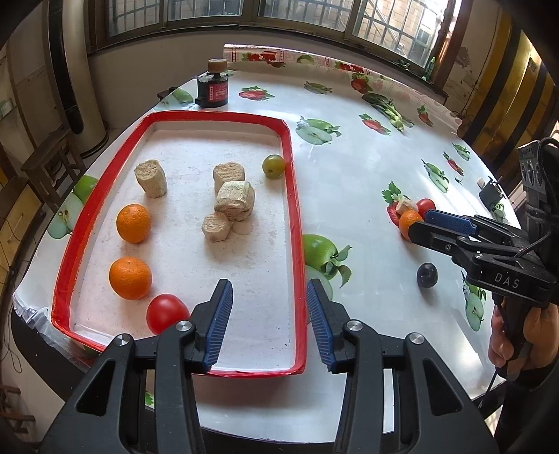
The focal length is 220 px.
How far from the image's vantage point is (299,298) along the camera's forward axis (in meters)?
0.15

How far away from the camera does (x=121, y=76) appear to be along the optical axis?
1085 millimetres

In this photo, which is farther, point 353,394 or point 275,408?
point 275,408

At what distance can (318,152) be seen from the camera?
0.968 ft

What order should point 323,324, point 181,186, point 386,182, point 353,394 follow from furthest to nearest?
point 386,182, point 181,186, point 323,324, point 353,394

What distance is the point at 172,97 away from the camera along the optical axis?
12.50 inches

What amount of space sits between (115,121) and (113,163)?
2038 mm

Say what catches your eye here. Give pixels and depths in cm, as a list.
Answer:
- cork lid [217, 66]: 28.3 cm
- red tomato [167, 313]: 12.6 cm
- green grape [273, 167]: 23.2 cm
- red-rimmed tray [292, 196]: 20.6 cm

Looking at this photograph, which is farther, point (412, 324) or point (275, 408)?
point (412, 324)

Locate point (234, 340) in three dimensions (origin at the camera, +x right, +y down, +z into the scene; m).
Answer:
(-0.026, 0.084, 0.146)

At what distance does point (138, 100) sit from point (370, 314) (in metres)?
2.00

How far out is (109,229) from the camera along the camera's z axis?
0.582 ft

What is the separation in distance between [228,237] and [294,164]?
138mm

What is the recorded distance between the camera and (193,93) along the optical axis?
1.150ft

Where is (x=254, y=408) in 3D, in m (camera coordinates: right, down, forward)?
(-0.010, 0.132, 0.118)

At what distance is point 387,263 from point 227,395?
0.20 meters

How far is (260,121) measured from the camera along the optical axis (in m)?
0.28

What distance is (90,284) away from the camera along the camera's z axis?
0.470 feet
